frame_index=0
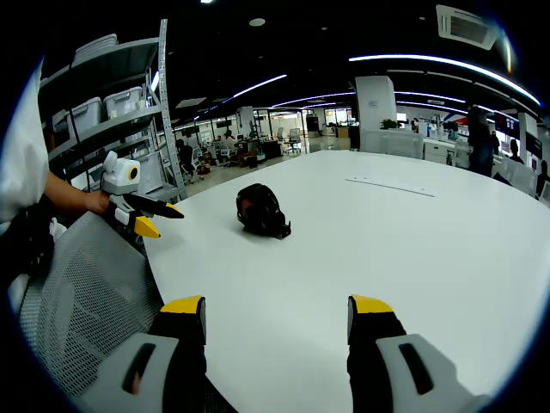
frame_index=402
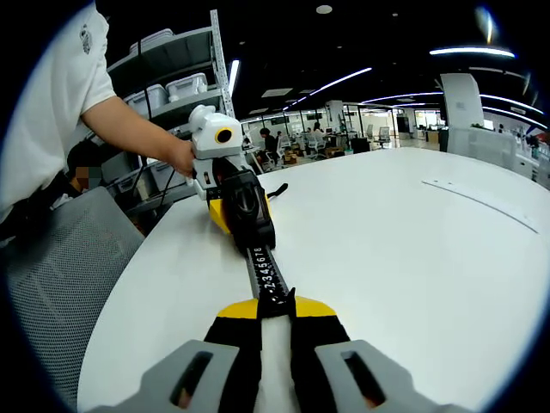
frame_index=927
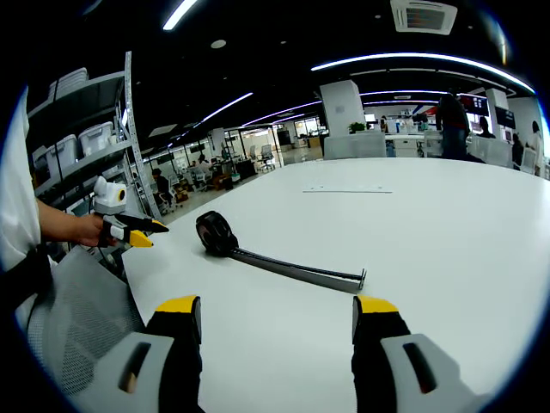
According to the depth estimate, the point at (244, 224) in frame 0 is 0.36 metres from the camera.
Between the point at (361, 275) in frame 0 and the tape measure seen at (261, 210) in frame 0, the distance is 0.19 metres.
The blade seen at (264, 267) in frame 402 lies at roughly 0.15 metres from the camera.
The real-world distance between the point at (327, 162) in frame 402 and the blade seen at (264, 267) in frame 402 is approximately 0.56 metres.
